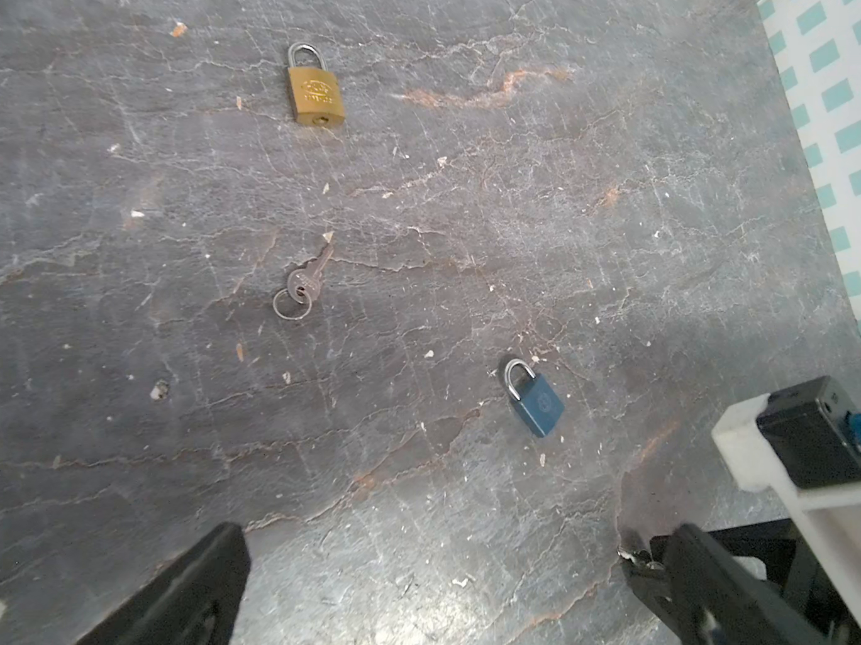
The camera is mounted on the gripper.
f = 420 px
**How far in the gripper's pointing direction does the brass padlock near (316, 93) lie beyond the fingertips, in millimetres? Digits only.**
178

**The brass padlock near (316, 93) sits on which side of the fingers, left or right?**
left

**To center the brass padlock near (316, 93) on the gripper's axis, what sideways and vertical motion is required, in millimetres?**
left by 67, then up by 84

